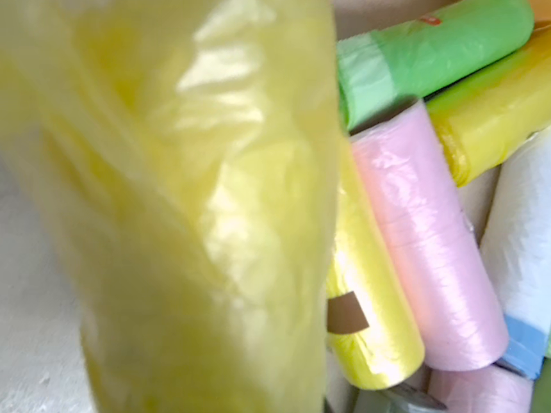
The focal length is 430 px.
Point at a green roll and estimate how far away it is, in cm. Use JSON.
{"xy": [404, 61], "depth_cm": 21.5}
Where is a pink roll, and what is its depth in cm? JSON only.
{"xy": [400, 157], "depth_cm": 21.1}
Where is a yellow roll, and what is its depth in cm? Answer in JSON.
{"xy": [507, 100], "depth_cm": 23.8}
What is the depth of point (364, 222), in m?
0.20
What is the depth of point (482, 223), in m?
0.29
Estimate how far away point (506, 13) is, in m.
0.24
